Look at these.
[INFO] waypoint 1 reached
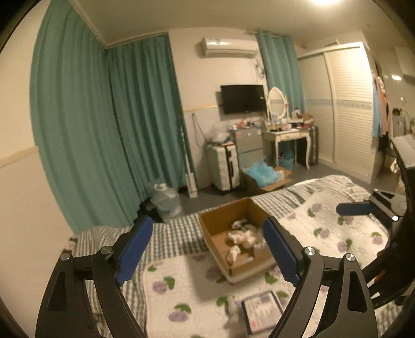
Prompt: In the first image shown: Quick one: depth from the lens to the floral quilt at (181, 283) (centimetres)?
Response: 36.7 centimeters

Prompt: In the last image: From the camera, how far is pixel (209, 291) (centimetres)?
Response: 34.7 centimeters

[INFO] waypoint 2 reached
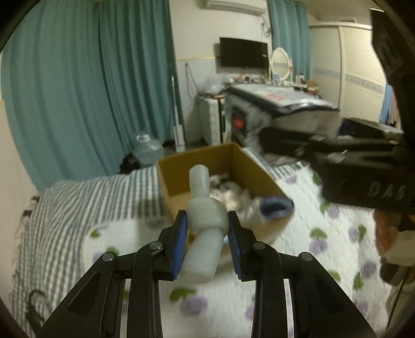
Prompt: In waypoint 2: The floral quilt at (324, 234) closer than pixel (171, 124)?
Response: Yep

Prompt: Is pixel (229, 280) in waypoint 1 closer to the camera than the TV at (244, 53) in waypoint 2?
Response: Yep

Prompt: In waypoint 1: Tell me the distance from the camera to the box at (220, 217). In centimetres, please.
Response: 50.4 centimeters

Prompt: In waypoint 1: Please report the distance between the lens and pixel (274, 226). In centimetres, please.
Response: 9.3 centimeters

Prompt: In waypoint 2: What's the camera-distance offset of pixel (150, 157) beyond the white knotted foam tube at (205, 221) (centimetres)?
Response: 136.8 centimeters

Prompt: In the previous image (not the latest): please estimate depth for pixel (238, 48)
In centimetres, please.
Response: 172.1 centimeters

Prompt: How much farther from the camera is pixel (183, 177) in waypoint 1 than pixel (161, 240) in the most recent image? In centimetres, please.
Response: 226.3 centimeters

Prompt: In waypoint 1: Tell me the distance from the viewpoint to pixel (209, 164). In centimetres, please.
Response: 226.7 centimeters

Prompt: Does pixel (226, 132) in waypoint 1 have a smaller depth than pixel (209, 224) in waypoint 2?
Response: Nope

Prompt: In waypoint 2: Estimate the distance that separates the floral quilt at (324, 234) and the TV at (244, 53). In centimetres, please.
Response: 216.9 centimeters

